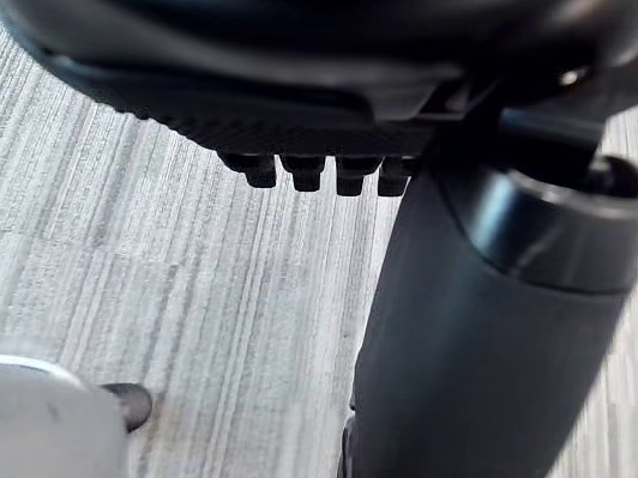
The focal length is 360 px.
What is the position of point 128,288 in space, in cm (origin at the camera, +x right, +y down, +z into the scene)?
(-25.8, 6.7, 50.2)

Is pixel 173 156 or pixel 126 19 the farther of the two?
pixel 173 156

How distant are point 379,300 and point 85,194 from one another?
560 millimetres

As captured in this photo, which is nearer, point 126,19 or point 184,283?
point 126,19

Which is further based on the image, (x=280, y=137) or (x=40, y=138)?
(x=40, y=138)

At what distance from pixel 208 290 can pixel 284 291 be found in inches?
4.46

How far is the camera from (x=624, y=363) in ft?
2.624

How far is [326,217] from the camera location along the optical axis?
61.2 centimetres

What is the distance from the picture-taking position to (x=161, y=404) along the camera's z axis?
486mm

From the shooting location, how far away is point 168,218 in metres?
0.534

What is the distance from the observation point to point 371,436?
6.2cm

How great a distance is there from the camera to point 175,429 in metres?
0.485

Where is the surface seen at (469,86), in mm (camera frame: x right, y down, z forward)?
(19, -19, 44)

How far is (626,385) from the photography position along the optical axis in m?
0.789

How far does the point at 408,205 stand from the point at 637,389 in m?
1.111

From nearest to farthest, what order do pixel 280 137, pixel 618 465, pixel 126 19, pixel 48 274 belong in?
1. pixel 126 19
2. pixel 280 137
3. pixel 48 274
4. pixel 618 465

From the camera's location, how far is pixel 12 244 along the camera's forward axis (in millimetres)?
475

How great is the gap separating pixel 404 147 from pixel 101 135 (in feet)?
1.925

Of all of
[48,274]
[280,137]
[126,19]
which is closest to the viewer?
[126,19]

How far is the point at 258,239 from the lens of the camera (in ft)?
1.862

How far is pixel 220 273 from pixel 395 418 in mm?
509

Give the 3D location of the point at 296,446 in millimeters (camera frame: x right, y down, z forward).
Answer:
(-32, 304, 527)

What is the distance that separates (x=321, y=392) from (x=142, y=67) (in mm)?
572
